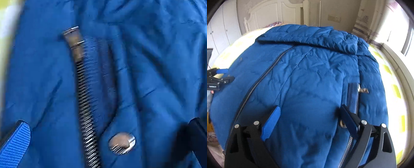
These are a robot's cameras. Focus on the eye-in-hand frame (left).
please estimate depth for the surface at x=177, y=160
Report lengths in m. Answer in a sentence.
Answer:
It's 0.100m away.
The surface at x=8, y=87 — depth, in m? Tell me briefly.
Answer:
Roughly 0.132m from the viewpoint.
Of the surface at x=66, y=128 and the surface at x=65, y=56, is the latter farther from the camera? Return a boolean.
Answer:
true
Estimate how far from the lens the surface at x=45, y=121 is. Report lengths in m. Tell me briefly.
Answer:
About 0.118m.
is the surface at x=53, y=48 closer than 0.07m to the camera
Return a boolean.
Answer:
false
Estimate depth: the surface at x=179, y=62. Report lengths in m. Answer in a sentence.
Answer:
The surface at x=179, y=62 sits about 0.128m away.
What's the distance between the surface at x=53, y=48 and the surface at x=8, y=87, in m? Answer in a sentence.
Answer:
I get 0.047m.
